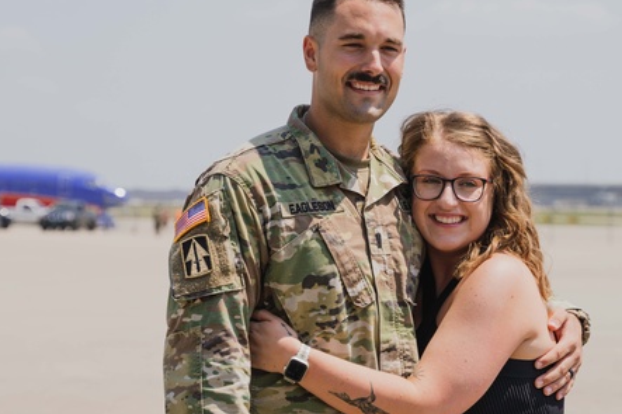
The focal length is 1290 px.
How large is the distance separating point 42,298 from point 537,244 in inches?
766

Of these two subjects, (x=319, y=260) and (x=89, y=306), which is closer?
(x=319, y=260)

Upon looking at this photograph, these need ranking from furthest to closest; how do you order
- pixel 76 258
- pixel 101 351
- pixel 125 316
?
pixel 76 258
pixel 125 316
pixel 101 351

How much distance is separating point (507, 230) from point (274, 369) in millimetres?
758

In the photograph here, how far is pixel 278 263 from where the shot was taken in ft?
11.2

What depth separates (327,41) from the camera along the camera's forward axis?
3.54m

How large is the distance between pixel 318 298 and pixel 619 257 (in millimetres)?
35017

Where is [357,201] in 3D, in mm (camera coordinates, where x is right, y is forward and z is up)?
(128, 3540, 16)

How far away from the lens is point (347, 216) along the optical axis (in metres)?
3.49

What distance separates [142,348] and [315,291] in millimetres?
12183

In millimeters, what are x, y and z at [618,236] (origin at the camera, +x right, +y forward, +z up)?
(13926, 57928, -1339)

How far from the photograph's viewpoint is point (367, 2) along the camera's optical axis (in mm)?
3528

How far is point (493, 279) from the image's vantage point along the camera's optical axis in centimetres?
335

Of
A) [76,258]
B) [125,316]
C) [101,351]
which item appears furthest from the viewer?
[76,258]

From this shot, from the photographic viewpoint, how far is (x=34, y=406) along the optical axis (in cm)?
1143

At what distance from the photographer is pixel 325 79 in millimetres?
3545

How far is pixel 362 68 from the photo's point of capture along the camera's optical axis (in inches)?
138

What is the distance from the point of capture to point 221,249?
3.31 meters

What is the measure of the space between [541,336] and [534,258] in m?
0.24

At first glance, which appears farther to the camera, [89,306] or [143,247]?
[143,247]

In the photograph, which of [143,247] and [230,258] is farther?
[143,247]

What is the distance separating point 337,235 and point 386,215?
0.18 meters

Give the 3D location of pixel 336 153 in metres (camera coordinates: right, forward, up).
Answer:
(0.07, 3.60, 0.15)
